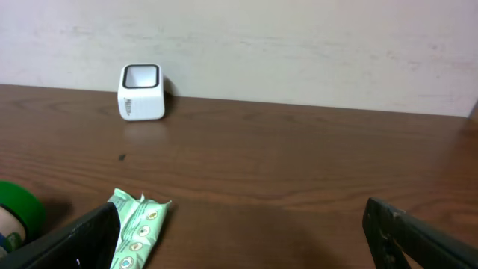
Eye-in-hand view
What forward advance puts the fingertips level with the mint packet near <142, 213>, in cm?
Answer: About 13.4 cm.
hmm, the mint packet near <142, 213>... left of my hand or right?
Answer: Going by the photo, left.
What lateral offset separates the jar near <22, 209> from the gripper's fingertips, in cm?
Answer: Maybe 21.3 cm to the left.
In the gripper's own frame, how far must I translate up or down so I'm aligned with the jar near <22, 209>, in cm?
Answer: In the gripper frame, the vertical correction needed to align with the jar near <22, 209> is 9.7 cm down.
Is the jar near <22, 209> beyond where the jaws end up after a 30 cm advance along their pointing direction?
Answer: No.
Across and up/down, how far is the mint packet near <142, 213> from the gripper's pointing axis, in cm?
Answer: It's 10.6 cm to the left and 12.1 cm down in the gripper's frame.
